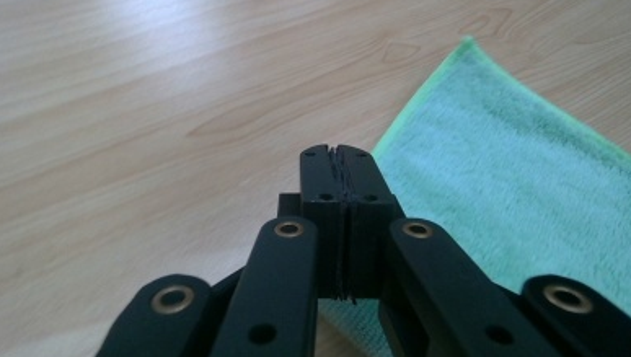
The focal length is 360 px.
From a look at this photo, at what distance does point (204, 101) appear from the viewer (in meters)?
0.184

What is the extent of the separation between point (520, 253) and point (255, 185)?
0.414 ft

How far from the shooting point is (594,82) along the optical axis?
0.238 meters

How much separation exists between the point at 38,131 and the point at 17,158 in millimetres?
16

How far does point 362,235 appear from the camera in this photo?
0.287ft

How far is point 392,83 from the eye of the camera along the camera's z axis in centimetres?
21.0

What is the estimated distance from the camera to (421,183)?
0.568ft

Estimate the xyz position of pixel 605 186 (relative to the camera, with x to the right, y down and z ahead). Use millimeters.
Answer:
(156, 4, 191)

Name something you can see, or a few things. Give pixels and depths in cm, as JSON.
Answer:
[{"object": "cloth", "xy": [517, 181], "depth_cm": 18.4}]

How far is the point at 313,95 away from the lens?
0.646 feet

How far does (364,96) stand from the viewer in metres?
0.201

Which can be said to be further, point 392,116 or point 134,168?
point 392,116

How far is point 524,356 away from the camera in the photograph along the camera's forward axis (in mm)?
48

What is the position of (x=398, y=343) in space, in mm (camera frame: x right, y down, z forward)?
(18, 35, 75)

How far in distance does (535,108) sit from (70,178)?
0.825 feet

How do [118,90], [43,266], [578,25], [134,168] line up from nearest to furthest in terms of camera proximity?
[43,266] < [134,168] < [118,90] < [578,25]

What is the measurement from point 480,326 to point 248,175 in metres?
0.128

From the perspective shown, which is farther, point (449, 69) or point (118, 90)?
point (449, 69)
